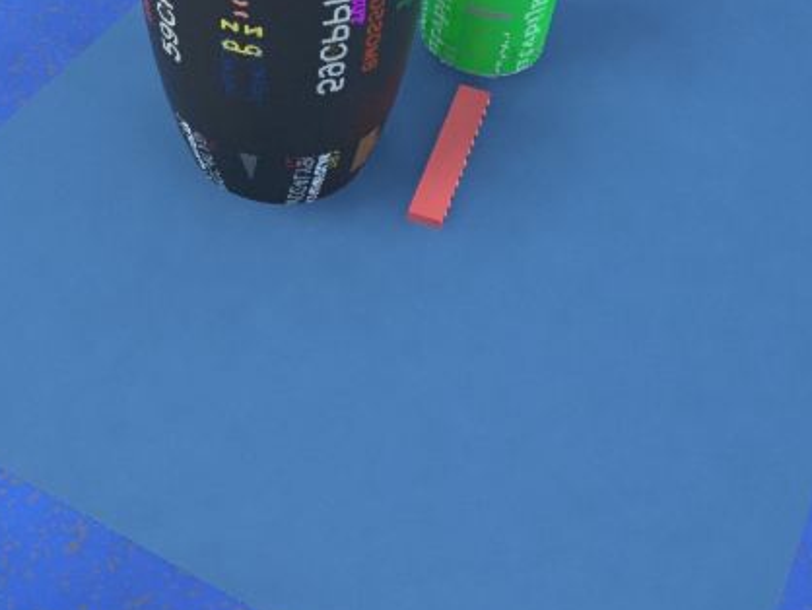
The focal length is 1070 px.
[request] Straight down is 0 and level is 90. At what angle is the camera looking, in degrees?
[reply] 36
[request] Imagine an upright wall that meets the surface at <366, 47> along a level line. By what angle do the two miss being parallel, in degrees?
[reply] 2
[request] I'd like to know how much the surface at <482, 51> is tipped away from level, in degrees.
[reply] 90
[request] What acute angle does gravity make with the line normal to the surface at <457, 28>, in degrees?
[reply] 90
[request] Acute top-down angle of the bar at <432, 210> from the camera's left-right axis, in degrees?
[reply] 73
